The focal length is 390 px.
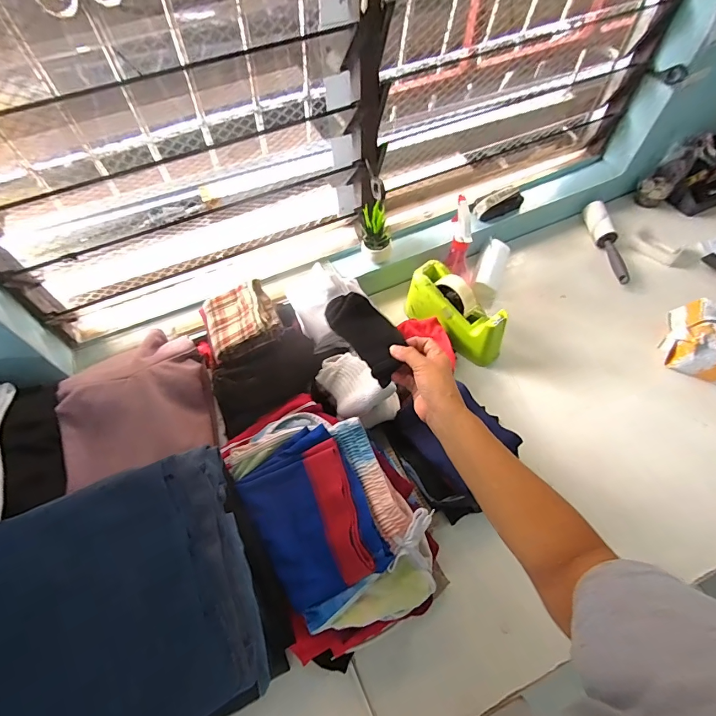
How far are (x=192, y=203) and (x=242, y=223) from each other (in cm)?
11.1

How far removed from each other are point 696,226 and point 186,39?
1.263 metres

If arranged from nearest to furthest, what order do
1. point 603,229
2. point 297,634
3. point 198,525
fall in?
point 198,525 → point 297,634 → point 603,229

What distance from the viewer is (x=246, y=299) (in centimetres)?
59.9

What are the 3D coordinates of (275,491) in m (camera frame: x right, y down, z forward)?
(-0.112, 0.183, 0.504)

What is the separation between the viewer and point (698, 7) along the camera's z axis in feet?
2.480

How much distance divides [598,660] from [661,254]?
0.910m

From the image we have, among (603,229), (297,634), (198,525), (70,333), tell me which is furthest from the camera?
(603,229)

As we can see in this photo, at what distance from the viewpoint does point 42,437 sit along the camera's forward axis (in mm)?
542

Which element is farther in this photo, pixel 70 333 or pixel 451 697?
pixel 70 333

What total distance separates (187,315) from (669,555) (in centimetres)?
89.0

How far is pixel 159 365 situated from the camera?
599mm

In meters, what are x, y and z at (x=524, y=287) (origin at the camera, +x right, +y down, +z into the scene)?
(0.354, -0.144, 0.861)

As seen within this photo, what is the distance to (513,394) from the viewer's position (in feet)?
2.381

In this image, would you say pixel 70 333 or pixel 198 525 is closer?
pixel 198 525

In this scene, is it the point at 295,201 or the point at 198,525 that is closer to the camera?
the point at 198,525

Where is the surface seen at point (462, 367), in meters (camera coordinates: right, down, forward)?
(0.197, 0.023, 0.747)

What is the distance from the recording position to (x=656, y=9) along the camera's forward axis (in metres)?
0.803

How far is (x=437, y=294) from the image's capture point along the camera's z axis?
727 mm

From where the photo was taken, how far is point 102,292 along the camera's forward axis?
72.5cm

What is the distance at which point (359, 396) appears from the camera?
0.591 m

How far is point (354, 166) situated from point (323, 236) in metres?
0.183

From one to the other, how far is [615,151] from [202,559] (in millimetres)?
1158
